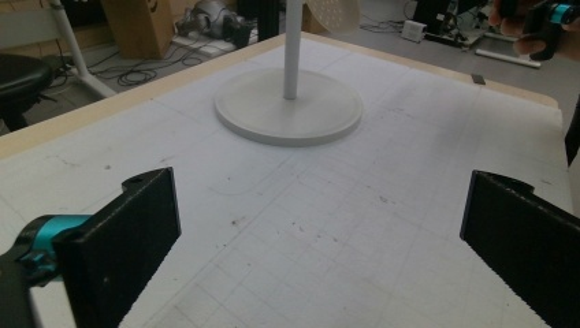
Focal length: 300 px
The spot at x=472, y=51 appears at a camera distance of 283.9 cm.
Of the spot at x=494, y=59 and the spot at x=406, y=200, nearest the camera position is the spot at x=406, y=200.
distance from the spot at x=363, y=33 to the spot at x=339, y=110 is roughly 300.4 cm
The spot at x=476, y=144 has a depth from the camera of 38.9 cm.
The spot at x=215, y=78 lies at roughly 49.8 cm from the camera.
